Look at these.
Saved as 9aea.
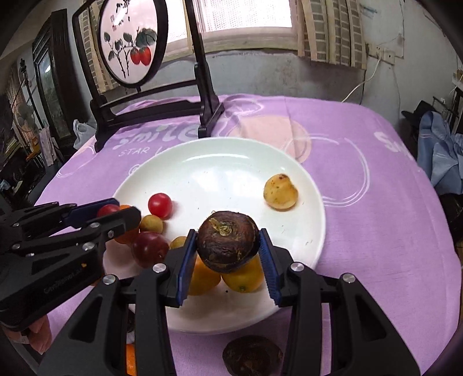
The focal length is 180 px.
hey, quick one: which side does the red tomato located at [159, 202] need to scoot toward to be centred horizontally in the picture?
Right
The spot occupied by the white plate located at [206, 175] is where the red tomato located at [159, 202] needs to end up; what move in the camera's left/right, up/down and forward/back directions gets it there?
Right: 4.7cm; up: 3.5cm; forward: 5.7cm
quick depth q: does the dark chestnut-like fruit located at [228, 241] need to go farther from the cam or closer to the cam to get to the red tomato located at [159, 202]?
Farther
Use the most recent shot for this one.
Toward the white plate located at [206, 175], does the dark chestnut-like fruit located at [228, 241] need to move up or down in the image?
Up
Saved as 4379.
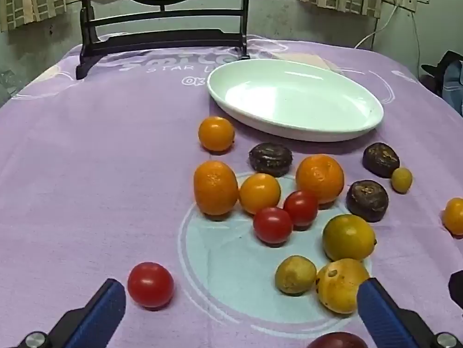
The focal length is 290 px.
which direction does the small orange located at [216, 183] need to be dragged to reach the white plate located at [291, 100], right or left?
Right
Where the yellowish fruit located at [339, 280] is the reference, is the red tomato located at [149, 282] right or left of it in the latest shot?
Left
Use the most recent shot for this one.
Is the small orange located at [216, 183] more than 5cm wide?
No
